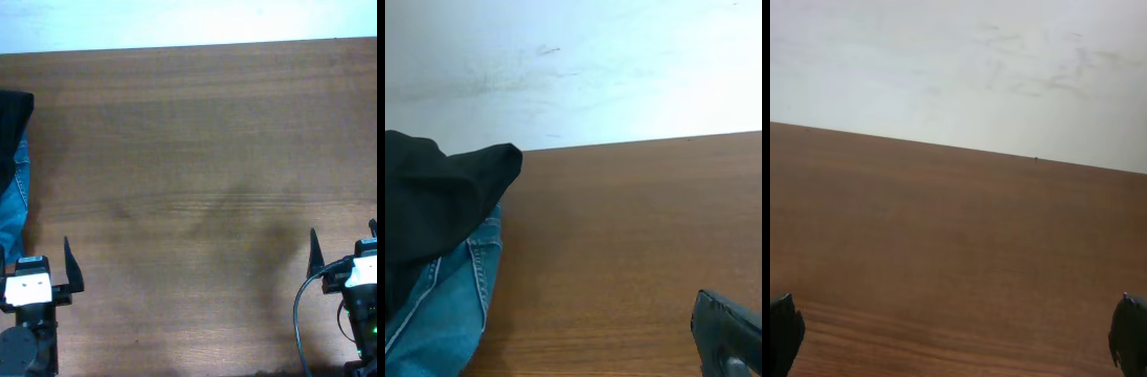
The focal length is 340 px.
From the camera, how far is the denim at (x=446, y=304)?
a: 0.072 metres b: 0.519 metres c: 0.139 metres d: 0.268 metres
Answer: d
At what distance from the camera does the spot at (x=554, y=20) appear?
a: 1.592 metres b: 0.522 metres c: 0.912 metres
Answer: b
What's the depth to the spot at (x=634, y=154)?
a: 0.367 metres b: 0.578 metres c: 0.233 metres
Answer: b
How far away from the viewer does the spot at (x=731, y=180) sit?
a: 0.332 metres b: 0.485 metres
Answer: b
